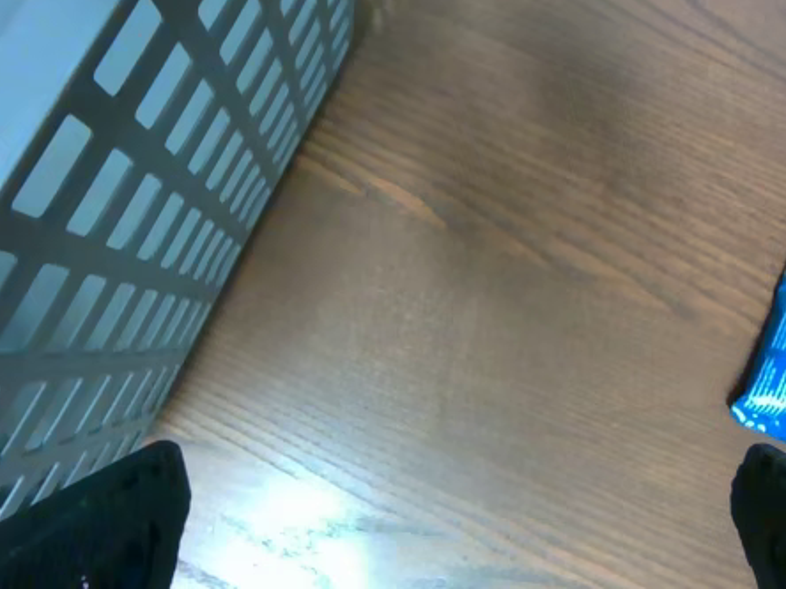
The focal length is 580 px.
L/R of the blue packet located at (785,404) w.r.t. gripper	Right
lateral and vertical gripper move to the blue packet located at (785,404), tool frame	8 in right and 6 in down
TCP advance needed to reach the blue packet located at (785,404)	9 in
